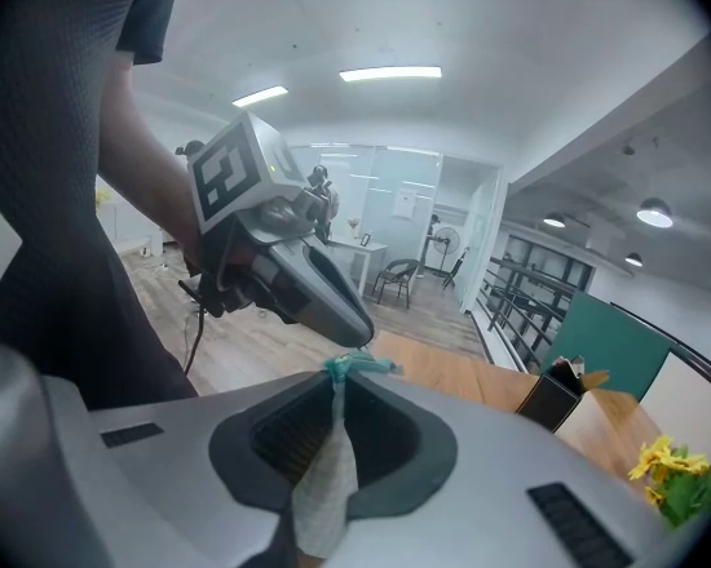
Looking at this photo, what's the depth of the spot at pixel (x=363, y=123)? Roughly is fine.

2.7 metres

camera to the spot at pixel (x=449, y=146) distance pls
Roughly is fine.

2.5 metres

Tell me the distance from the viewpoint to the spot at pixel (x=396, y=239). Roughly is fine.

3.1 metres

What's the z-distance of the spot at pixel (x=463, y=118) from the camera? Roughly is fine.

2.2 metres

How far into the scene is the spot at pixel (x=173, y=302), counting from the camera? Roughly is fine.

1.5 metres

In this picture, how far from the camera is the spot at pixel (x=493, y=350)? Roughly is fine.

1.8 metres

Report the point-to-point distance between the spot at pixel (x=463, y=118) and the spot at pixel (x=493, y=350). Roughly is fine.

3.2 metres

